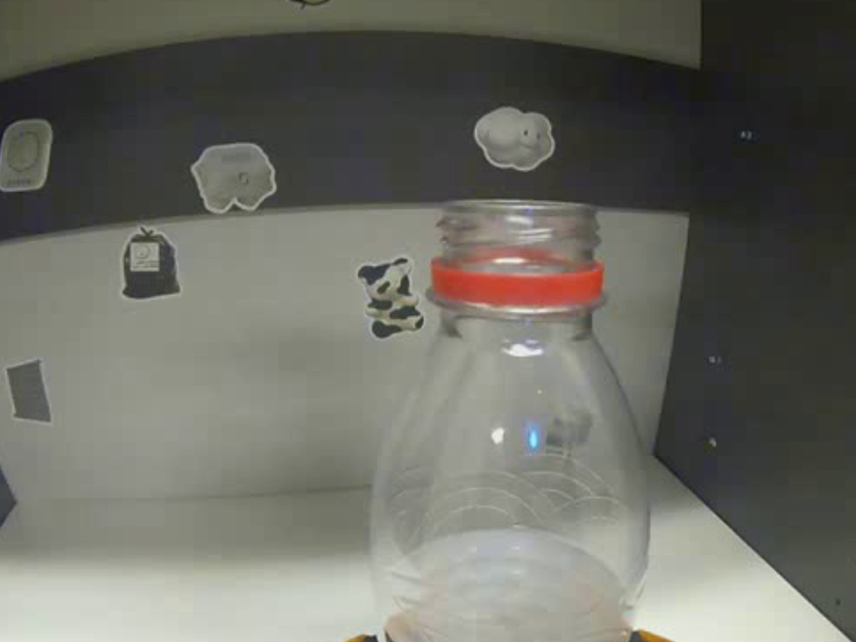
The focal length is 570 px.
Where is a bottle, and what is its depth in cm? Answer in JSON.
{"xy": [509, 488], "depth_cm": 9.6}
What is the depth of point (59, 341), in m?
0.27
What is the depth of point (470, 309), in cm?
9.4
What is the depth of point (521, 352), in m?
0.10
